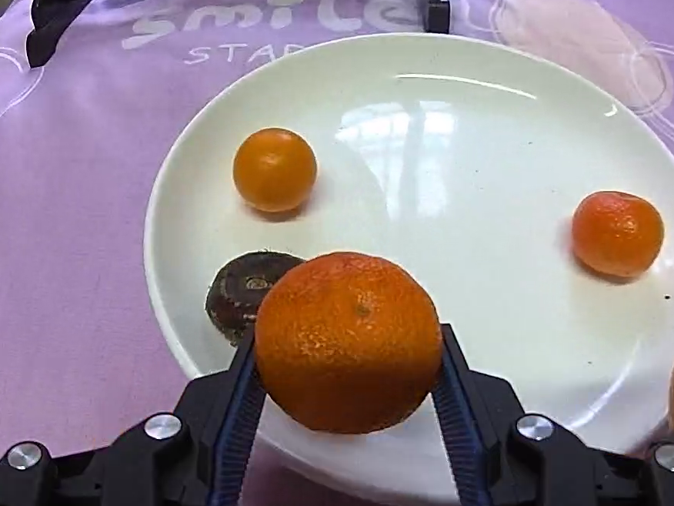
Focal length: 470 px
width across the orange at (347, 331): 41 mm
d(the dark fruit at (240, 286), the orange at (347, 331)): 82 mm
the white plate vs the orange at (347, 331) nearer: the orange
